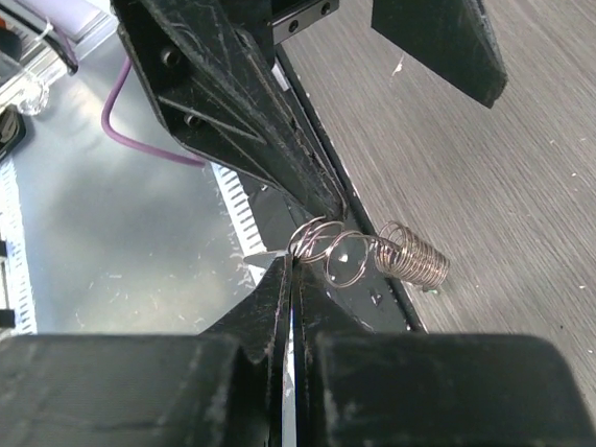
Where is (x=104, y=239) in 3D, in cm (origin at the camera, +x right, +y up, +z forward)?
(-25.7, -2.1, 54.2)

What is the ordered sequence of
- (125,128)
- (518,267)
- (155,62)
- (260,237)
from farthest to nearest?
1. (125,128)
2. (260,237)
3. (518,267)
4. (155,62)

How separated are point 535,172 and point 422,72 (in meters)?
0.150

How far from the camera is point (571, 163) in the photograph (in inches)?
13.47

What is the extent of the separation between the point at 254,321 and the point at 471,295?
0.309 m

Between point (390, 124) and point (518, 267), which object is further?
point (390, 124)

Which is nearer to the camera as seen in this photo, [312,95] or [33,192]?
[312,95]

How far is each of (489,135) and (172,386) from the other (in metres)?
0.401

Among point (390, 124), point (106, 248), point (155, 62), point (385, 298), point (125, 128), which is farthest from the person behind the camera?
point (125, 128)

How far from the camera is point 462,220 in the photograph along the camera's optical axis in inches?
14.47

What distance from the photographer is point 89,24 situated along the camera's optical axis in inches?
25.65

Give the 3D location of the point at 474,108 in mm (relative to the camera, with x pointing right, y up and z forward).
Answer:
(168, 110, 385)

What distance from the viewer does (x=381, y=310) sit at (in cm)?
37.9

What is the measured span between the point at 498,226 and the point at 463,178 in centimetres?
5.3

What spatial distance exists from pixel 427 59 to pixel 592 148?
24.3 cm

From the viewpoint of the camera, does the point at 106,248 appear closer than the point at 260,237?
No

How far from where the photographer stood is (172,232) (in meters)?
0.498

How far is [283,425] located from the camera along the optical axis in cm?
9.0

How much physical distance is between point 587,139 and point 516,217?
0.287 ft

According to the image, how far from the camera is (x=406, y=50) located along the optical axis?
192 mm

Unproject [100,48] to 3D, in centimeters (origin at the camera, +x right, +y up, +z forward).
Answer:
(-30.9, 27.4, 63.5)

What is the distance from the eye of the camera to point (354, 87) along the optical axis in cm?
44.2

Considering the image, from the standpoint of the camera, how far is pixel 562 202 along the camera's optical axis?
13.34 inches
